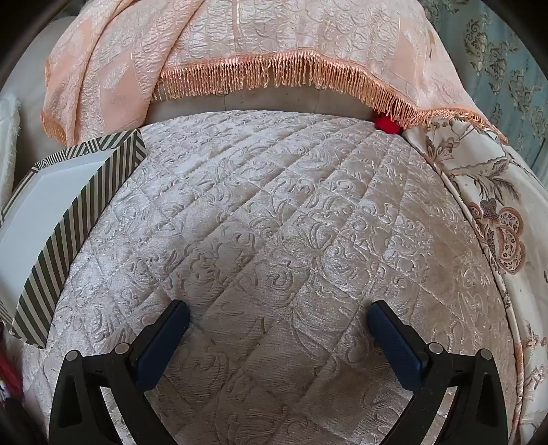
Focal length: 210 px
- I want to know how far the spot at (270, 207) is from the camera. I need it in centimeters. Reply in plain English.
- The camera sees the spot at (270, 207) at a depth of 15.7cm.
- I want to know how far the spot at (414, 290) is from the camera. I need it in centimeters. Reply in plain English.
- The camera sees the spot at (414, 290) at a depth of 12.5cm.
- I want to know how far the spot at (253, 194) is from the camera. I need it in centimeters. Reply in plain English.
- The camera sees the spot at (253, 194) at a depth of 16.6cm.
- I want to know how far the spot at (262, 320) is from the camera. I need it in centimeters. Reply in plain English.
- The camera sees the spot at (262, 320) at a depth of 10.9cm.
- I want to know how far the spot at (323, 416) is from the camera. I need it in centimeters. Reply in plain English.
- The camera sees the spot at (323, 416) at a depth of 8.0cm.
